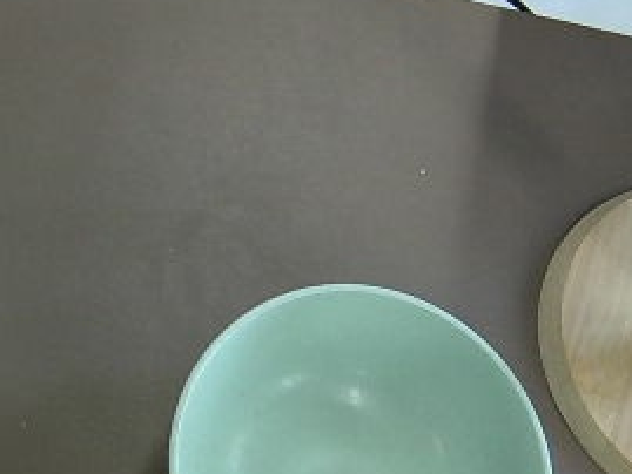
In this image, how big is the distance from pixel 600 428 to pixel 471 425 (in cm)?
7.0

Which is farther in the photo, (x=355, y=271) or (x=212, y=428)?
(x=355, y=271)

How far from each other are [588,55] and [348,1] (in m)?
0.115

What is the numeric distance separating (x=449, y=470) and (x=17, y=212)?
20.2 cm

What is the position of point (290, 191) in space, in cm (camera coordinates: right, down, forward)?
(-1.1, -2.0, 47.5)

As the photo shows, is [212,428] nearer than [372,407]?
Yes

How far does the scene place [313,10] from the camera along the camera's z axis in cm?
51.3

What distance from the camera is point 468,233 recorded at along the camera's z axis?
0.487 meters

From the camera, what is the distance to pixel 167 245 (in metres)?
0.453

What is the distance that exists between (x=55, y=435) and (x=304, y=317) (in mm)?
108

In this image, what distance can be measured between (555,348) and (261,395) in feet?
0.430

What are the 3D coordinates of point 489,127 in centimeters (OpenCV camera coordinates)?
(7.7, -4.9, 50.9)

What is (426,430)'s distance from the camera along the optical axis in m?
0.422

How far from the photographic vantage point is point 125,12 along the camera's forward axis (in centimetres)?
49.1

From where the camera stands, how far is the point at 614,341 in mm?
470

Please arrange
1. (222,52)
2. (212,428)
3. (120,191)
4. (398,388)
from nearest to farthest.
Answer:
1. (212,428)
2. (398,388)
3. (120,191)
4. (222,52)

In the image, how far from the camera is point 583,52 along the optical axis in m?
0.536

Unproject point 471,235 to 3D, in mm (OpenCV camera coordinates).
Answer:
(66, 0, 486)

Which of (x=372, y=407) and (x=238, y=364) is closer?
(x=238, y=364)

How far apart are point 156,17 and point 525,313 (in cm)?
20.8

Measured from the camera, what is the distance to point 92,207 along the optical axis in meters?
0.451

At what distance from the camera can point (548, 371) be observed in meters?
0.467

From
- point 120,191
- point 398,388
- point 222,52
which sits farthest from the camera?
point 222,52
